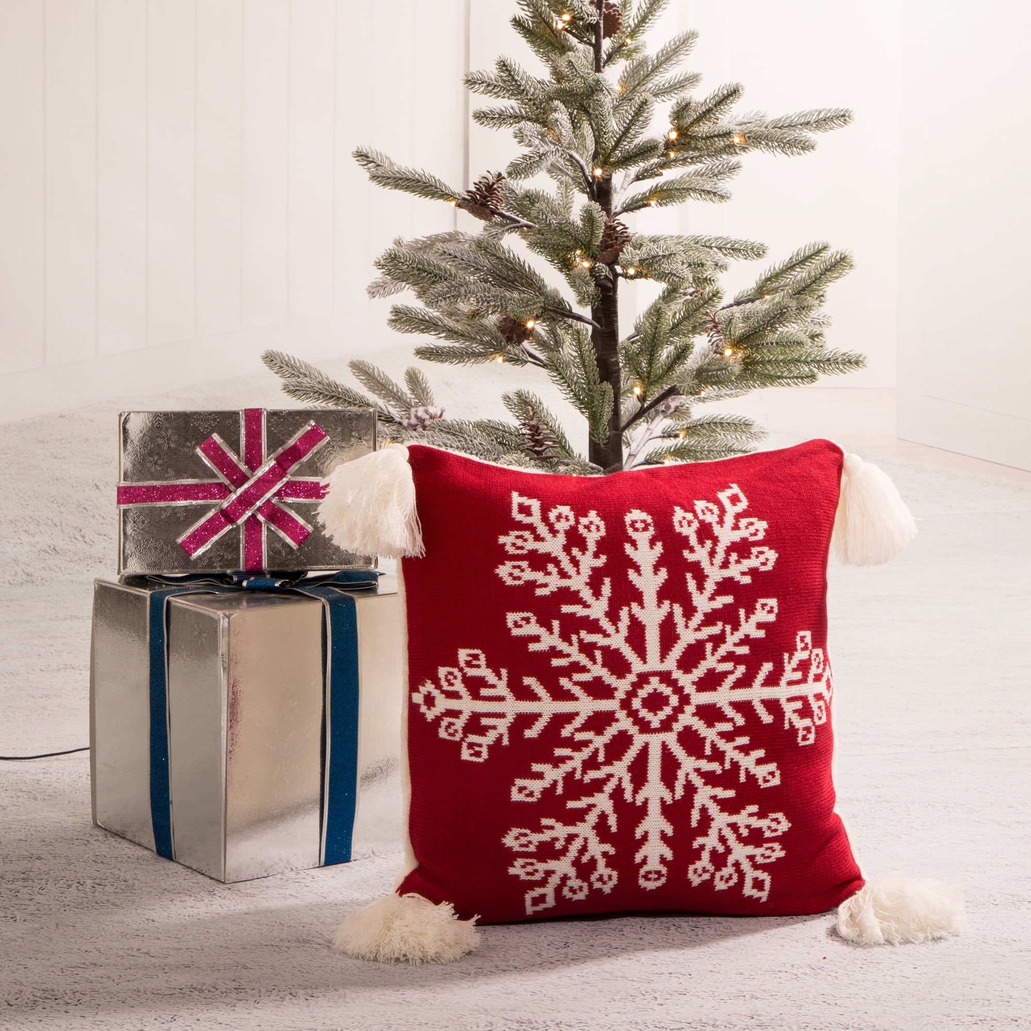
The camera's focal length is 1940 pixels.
The range from the camera to the stacked gift box at pixel column 242, row 647 is 2.10 m.
The range from the camera to the red knit pillow at pixel column 622, row 693 is 1.93 m.
The silver gift box with pink ribbon at pixel column 233, row 488 is at a depth of 2.21 m.
The surface at column 402, row 520 has a depth from the camera of 1.92 m.
